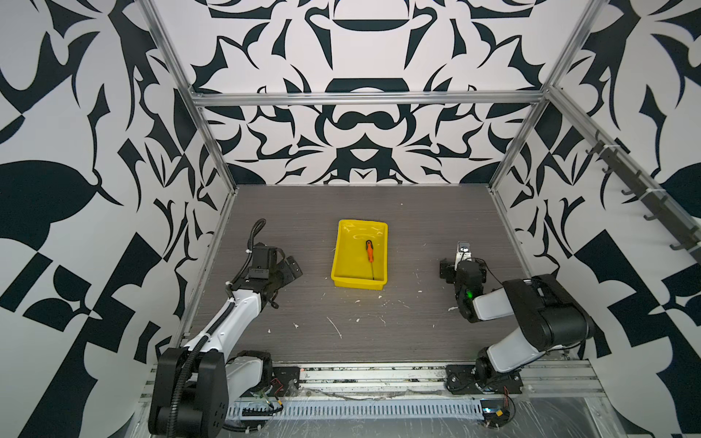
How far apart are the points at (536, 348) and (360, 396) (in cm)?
46.4
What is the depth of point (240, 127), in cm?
105.9
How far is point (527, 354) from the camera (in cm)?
53.7
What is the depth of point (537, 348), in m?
0.475
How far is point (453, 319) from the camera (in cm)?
87.3
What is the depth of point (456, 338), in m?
0.823
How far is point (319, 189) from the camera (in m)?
1.260
